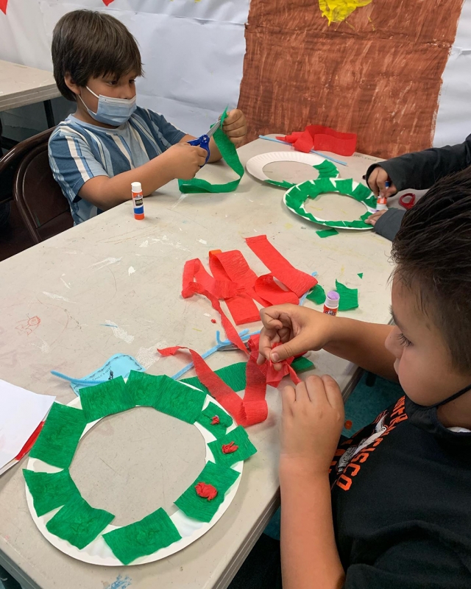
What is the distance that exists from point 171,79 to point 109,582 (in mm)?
1939

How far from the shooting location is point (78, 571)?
17.2 inches

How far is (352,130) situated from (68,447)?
54.4 inches

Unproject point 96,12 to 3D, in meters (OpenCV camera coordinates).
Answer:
(-0.43, -0.86, 1.31)

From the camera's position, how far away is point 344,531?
53cm

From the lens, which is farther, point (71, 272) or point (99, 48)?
point (99, 48)

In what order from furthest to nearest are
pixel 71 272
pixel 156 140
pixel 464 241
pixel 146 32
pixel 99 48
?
pixel 146 32 > pixel 156 140 > pixel 99 48 > pixel 71 272 > pixel 464 241

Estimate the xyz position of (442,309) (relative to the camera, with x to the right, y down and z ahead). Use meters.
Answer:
(0.21, 0.02, 0.44)

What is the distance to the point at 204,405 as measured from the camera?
62 centimetres

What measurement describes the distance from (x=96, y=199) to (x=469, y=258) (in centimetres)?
101

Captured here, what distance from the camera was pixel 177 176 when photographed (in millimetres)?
1151

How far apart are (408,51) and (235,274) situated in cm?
97

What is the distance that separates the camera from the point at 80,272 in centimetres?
86

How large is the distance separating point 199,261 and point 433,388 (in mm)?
557

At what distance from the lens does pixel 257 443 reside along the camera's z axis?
22.8 inches

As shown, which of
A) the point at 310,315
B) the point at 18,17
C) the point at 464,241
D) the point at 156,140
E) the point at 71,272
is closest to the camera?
the point at 464,241

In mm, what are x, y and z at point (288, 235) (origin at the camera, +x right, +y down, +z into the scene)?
(129, -143, 1037)

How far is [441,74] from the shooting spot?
1300 mm

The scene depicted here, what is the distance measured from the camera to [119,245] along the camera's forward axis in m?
0.95

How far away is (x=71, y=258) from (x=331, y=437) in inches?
24.5

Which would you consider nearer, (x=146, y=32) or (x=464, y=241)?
(x=464, y=241)

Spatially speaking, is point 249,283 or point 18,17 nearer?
point 249,283

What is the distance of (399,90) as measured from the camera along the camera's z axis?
137 cm
